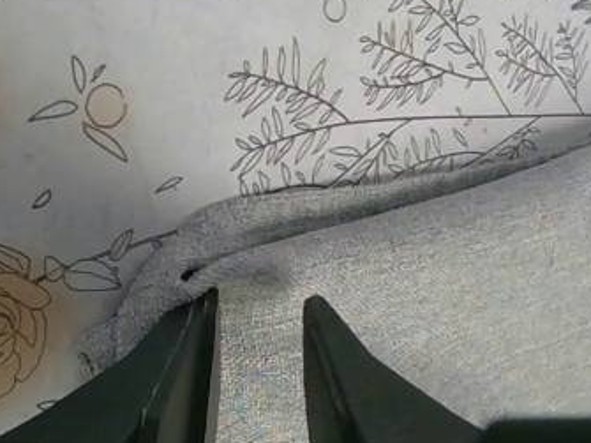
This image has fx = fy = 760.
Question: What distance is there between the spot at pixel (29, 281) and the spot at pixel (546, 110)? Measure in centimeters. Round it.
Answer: 16 centimeters

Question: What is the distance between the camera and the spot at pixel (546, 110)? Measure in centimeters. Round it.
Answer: 23 centimeters

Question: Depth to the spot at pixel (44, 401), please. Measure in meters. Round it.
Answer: 0.13 meters

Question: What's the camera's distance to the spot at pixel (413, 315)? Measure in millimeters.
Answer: 202 millimeters

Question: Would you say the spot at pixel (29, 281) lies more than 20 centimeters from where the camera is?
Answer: no

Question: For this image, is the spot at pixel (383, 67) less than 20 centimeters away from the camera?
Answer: yes

